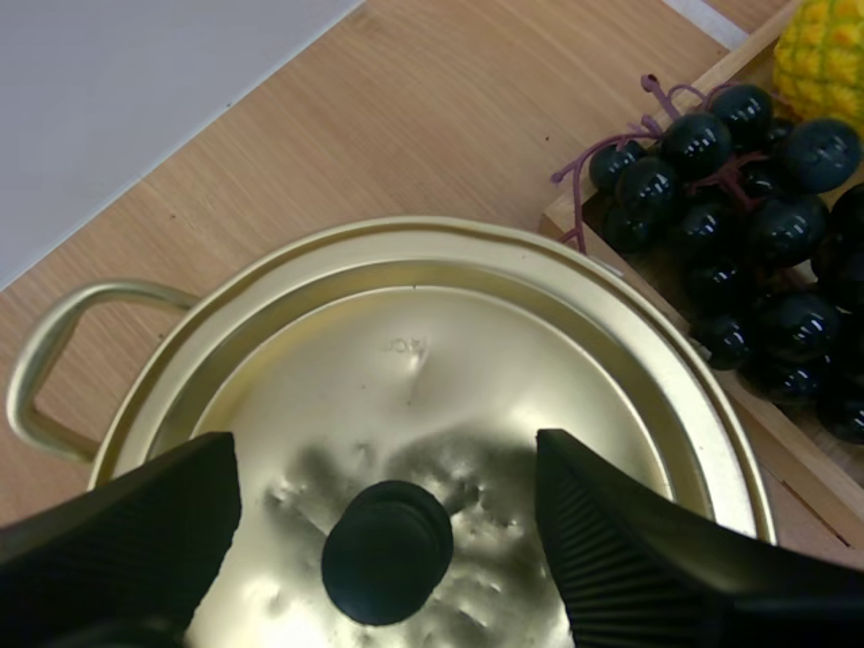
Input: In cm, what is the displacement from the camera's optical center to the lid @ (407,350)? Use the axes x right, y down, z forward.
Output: [-0.9, 0.8, 14.4]
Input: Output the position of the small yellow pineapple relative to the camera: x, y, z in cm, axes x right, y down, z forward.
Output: [12.8, -9.3, 17.6]
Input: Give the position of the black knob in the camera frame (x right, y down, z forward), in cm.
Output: [-1.0, 4.5, 10.2]
